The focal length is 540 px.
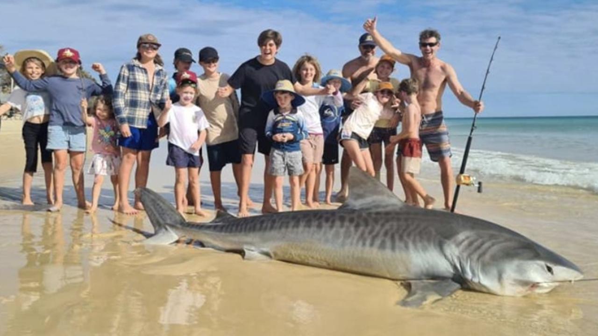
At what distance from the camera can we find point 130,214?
693 cm

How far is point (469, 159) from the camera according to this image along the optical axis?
59.9 ft

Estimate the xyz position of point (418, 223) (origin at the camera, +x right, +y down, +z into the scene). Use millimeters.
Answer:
(981, 455, 4453)

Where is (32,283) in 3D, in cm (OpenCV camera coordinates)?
(-193, 84, 391)

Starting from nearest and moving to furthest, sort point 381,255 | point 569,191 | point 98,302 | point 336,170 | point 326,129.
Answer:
point 98,302, point 381,255, point 326,129, point 569,191, point 336,170

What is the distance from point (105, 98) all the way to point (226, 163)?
6.05 feet

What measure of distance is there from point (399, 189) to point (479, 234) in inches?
251

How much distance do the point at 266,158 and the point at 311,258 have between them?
9.80 ft

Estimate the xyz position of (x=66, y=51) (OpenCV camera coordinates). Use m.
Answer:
(-3.04, -1.52, 7.08)

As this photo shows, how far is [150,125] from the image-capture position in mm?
7273

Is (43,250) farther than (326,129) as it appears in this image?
No

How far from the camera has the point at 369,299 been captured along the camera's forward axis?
3.90 m

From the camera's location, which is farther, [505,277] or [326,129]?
[326,129]

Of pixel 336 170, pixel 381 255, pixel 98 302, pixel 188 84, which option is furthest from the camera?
pixel 336 170

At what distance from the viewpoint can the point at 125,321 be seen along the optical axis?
327 cm

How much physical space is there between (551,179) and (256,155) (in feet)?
29.6

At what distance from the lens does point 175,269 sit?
447 centimetres

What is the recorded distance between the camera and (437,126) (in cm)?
780

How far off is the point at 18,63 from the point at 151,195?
3373mm

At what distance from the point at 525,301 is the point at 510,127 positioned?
65.9 metres

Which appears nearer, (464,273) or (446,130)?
(464,273)

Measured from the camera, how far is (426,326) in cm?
341

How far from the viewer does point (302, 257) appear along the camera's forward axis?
15.5 feet
